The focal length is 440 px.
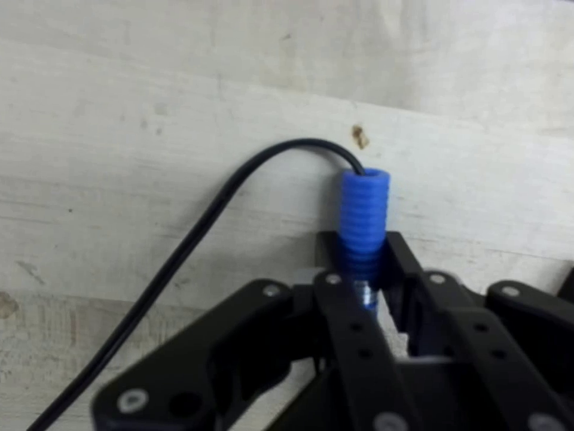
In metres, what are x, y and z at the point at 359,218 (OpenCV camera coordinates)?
(0.026, 0.001, 0.156)

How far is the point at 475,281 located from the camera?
0.614ft

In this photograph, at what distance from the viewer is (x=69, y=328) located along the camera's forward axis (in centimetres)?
17.7

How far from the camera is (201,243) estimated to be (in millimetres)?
169

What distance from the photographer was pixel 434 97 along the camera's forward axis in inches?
6.17

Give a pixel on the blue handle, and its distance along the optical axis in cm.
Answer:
(365, 209), 15.5 cm

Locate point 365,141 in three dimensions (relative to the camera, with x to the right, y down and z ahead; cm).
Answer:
(2.8, -2.7, 16.0)

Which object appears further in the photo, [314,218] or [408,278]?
[314,218]

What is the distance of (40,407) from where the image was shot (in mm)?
191

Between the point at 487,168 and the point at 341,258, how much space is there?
7.1 cm

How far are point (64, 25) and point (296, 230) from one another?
0.343ft

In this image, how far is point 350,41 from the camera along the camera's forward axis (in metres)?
0.147

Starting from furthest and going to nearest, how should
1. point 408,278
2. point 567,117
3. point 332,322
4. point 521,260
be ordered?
point 521,260 > point 567,117 > point 408,278 > point 332,322

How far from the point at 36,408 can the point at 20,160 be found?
0.112 m

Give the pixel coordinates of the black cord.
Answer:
[180, 248]

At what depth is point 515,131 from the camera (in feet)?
0.539

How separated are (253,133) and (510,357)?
10.5cm

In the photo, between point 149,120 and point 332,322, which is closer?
point 332,322

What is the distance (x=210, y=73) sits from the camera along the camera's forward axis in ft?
0.481
